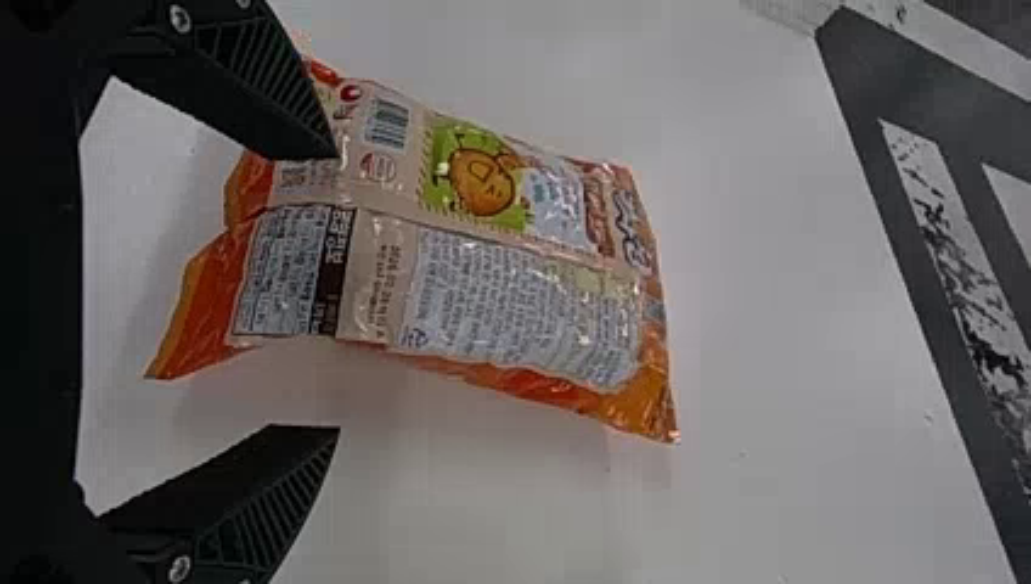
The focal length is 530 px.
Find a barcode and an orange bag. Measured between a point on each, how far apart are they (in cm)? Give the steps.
Barcode: at (387, 120), depth ≈ 23.6 cm
Orange bag: at (448, 249), depth ≈ 22.1 cm
Gap across the image ≈ 6.6 cm
Depth gap = 23.6 - 22.1 = 1.5 cm
Straight-line distance = √(gap across the image² + depth gap²) = √(6.6² + 1.5²) = 6.8 cm
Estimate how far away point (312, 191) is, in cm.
21.1
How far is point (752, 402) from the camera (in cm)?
34.1
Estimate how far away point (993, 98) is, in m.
3.08
